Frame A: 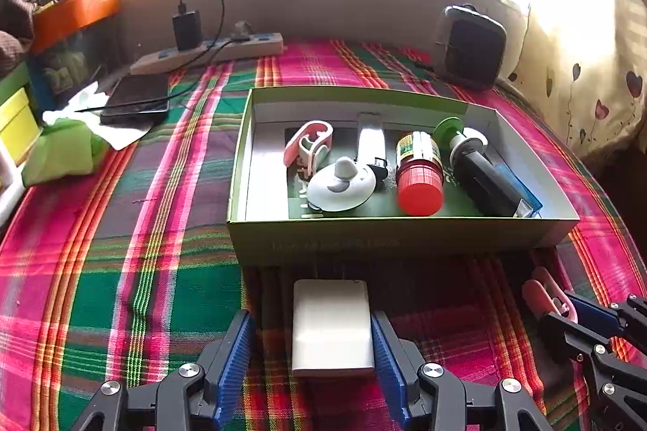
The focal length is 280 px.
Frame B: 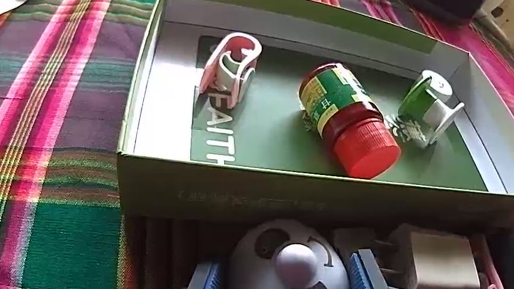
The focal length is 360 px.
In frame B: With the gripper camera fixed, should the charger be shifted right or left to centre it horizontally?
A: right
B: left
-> B
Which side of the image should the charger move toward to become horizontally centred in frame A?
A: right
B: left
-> A
